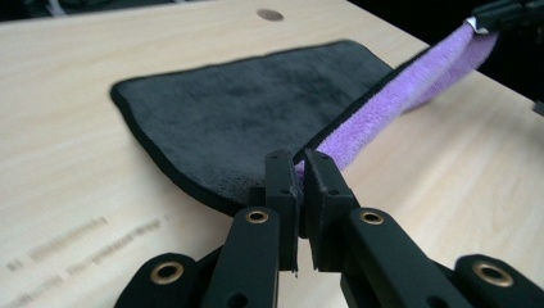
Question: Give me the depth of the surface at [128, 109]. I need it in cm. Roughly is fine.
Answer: 28cm

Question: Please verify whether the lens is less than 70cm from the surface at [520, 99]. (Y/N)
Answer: Y

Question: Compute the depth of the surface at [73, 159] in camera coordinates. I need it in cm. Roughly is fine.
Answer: 23cm

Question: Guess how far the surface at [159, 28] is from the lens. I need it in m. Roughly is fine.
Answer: 0.40m

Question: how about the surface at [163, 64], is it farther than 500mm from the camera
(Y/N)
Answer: N

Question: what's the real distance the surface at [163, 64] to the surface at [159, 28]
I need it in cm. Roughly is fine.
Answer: 9cm

